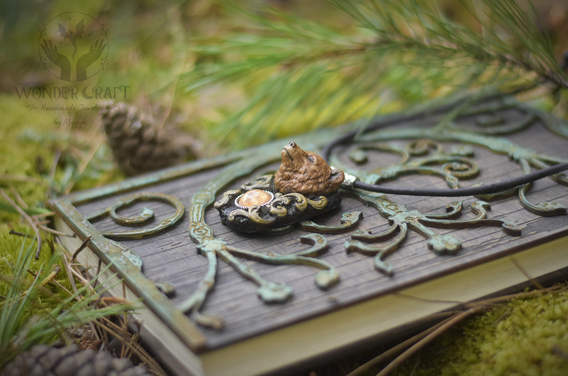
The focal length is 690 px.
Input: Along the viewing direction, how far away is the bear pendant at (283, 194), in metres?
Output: Around 0.272 metres
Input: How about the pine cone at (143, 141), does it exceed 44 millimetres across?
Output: No
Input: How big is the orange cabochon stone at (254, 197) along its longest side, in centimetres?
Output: Around 1.3 centimetres
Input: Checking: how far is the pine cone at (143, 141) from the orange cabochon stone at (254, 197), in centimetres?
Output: Around 9.7 centimetres
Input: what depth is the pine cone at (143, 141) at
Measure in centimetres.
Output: Around 33.9 centimetres
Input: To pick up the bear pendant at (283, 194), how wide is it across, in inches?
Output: Around 1.1 inches
